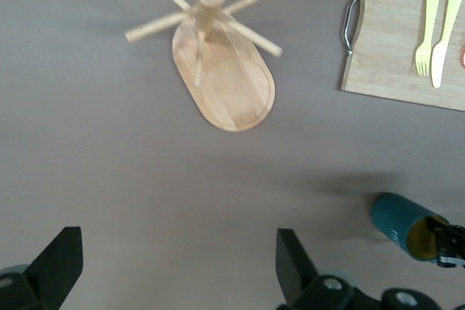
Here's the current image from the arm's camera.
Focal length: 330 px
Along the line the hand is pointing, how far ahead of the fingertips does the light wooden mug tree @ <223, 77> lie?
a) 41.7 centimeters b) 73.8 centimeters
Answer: a
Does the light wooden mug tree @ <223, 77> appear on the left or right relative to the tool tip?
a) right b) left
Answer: a
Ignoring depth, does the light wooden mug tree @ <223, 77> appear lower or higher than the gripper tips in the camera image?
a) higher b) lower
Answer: a
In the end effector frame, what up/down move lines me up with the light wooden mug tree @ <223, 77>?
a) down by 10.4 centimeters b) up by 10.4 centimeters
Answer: b
